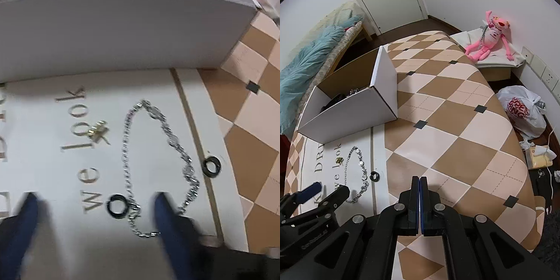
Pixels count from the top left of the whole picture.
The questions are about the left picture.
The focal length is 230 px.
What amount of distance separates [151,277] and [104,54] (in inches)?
5.46

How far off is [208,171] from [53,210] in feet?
0.326

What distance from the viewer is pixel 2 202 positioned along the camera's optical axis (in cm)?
11.3

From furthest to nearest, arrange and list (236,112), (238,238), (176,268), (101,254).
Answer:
(236,112) > (238,238) > (101,254) > (176,268)

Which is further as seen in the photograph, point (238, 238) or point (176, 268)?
point (238, 238)

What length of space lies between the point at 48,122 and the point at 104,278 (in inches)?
3.96

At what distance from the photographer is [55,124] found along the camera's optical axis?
13.7cm

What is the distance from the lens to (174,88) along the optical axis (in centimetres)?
16.5

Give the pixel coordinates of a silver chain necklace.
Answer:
[189,173]

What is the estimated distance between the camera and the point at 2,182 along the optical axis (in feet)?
0.384

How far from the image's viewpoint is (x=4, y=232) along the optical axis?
74 mm

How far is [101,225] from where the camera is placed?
0.123 m

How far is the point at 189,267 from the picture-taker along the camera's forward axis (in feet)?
0.243

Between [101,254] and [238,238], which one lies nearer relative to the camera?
[101,254]

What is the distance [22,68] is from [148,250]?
0.137 m

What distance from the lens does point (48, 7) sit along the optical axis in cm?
9.1

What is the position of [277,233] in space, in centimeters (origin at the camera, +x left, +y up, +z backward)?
(-10.8, -7.0, -14.4)

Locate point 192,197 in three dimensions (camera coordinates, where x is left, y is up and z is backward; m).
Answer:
(-0.034, -0.035, -0.140)

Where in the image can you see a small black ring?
(117, 205)
